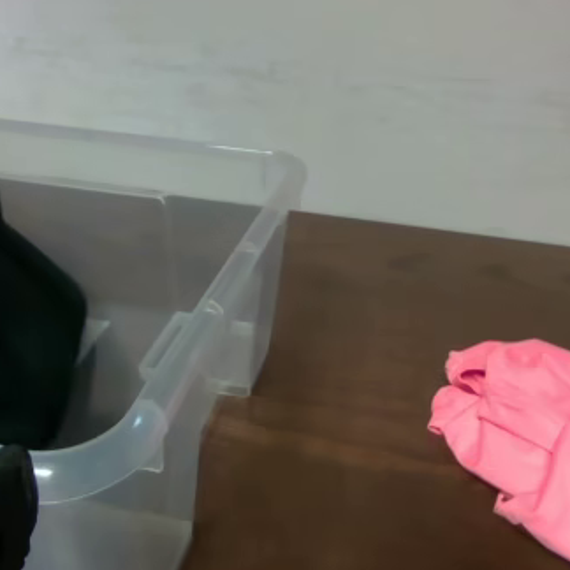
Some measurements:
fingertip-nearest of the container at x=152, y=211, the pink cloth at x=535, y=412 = The pink cloth
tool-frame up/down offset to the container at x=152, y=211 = Down: 0.045 m
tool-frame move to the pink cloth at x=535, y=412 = Right: 0.114 m, then down: 0.113 m, then forward: 0.175 m
